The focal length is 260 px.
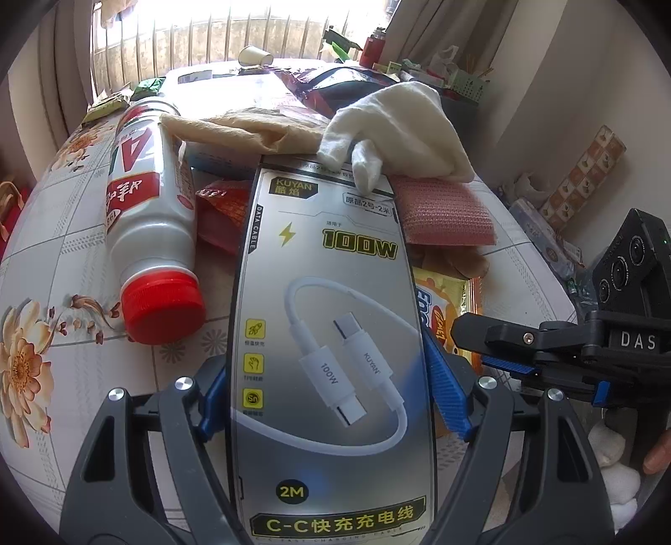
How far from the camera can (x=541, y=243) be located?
40.62 inches

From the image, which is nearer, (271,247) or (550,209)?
(271,247)

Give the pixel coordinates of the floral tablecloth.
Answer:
[46,260]

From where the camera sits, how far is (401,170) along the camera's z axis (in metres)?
0.17

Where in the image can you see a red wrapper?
(222,210)

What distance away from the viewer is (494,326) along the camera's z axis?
10.3 centimetres

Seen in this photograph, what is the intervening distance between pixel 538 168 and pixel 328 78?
1.71 metres

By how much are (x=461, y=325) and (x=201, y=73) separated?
0.62m

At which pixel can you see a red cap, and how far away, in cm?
(163, 307), 8.2 cm

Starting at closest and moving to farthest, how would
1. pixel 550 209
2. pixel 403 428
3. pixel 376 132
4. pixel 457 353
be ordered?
pixel 403 428 < pixel 457 353 < pixel 376 132 < pixel 550 209

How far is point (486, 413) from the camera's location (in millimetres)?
58

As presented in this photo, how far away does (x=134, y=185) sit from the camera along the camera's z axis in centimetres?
9.3

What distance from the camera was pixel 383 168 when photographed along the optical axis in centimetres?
16.9

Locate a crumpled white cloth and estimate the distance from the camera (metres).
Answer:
(399, 126), 0.156 metres

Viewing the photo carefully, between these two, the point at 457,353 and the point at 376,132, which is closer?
the point at 457,353

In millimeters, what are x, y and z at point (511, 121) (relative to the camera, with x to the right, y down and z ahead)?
(820, -687, 863)

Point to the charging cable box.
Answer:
[331,319]

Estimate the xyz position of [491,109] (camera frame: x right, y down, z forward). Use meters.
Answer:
(0.765, -0.784, 0.930)

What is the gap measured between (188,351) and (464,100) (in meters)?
1.28

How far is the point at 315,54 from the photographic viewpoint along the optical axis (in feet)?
5.08

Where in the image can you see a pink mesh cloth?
(445, 214)

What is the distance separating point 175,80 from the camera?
37.5cm

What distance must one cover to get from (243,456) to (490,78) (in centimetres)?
151.6
